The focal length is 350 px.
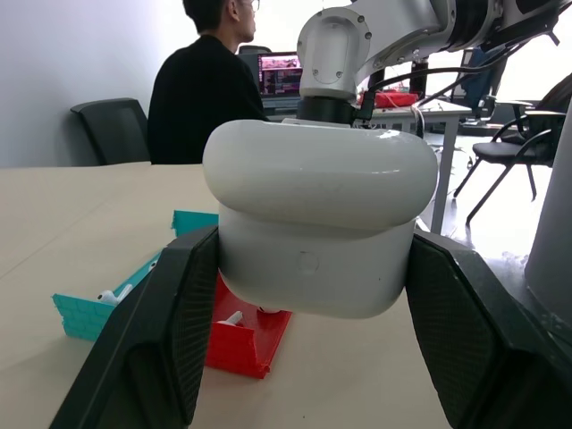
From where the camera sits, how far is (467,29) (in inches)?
11.06

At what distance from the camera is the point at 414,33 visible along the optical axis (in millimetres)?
262

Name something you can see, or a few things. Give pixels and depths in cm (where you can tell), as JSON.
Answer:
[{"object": "person", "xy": [201, 99]}, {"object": "case", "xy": [317, 222], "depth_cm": 8.0}]

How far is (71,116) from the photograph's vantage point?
99.5 cm

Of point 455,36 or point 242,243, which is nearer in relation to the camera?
point 242,243

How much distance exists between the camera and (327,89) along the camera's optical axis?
282mm

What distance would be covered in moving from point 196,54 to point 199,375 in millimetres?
1007

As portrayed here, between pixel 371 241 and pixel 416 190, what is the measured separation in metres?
0.016

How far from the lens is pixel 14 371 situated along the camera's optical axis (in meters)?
0.247

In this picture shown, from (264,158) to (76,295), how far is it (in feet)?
1.087

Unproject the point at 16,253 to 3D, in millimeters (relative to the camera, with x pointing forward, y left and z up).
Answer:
(416, 319, -44)

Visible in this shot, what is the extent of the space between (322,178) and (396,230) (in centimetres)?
2.3

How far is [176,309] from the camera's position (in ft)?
0.208

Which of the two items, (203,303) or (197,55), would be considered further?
(197,55)

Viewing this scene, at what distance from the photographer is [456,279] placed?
2.73 inches

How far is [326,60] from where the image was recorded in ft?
0.893

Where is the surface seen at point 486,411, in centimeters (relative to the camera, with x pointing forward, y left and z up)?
(6.3, -3.7, -3.5)

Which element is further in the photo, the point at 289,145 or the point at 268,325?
the point at 268,325
